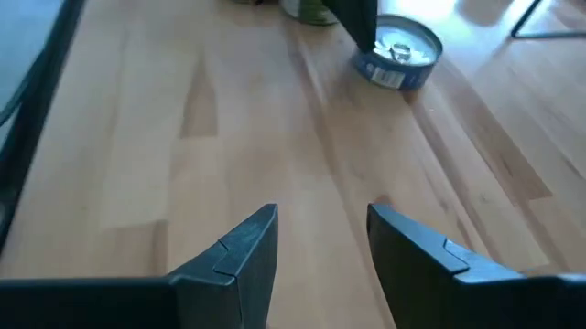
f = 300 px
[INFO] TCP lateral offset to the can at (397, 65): 0.082m right
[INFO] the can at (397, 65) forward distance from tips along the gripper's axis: 0.201m
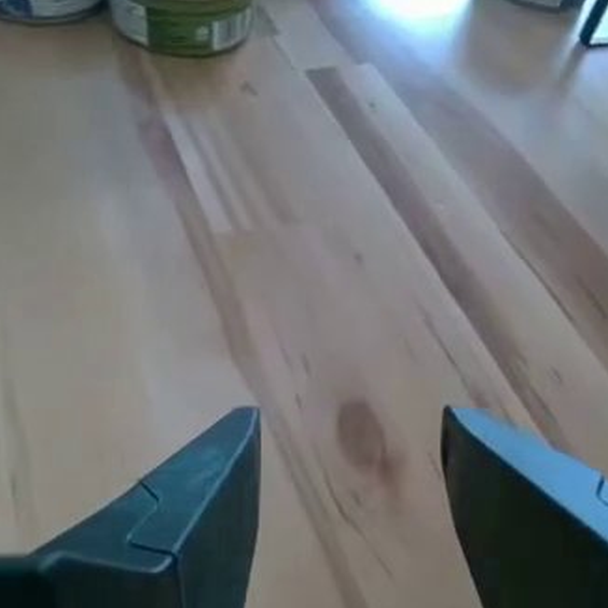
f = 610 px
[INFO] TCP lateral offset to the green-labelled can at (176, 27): 0.080m left
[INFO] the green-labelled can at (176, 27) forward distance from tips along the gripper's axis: 0.266m
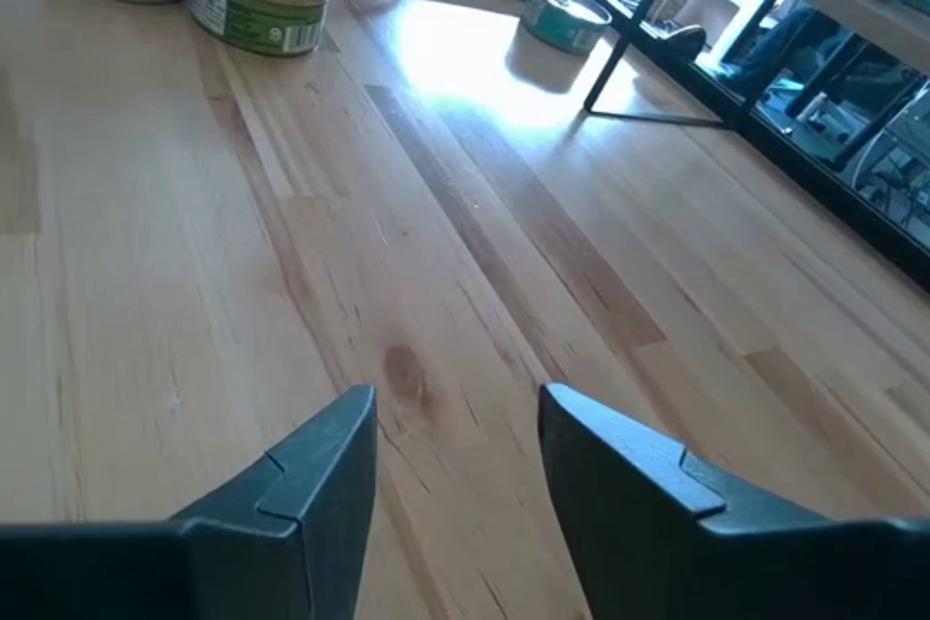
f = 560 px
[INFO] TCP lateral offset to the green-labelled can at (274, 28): 0.096m left
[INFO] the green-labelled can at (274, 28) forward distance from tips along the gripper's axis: 0.280m
